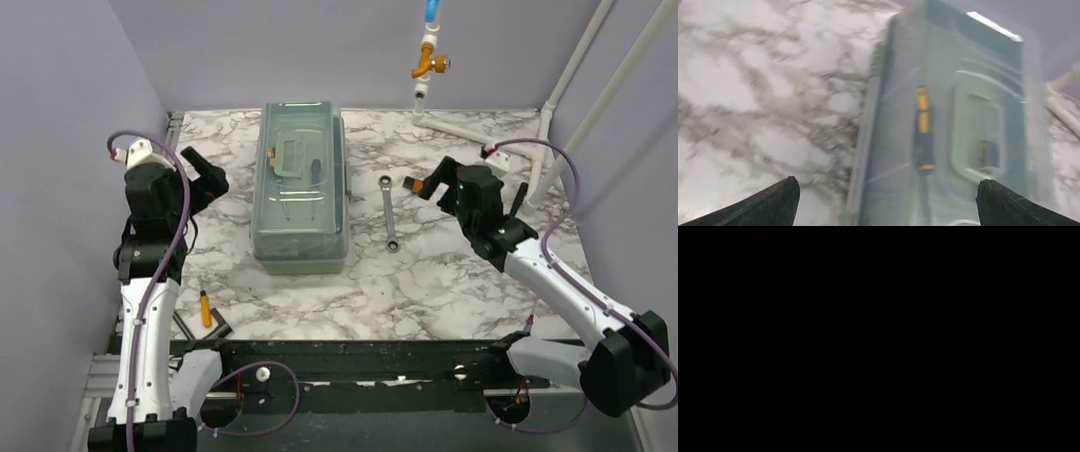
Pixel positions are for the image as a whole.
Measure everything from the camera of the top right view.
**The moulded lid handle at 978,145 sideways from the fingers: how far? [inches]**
right: 3.4

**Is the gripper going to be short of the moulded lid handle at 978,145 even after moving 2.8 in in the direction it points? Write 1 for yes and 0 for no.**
1

